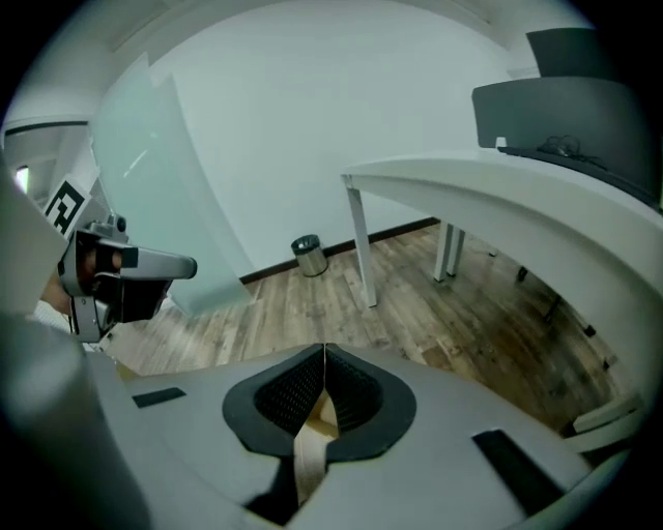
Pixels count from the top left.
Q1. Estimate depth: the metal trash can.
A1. Roughly 118.7 centimetres.

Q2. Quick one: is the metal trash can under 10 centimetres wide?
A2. No.

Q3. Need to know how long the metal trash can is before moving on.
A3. Roughly 35.0 centimetres.

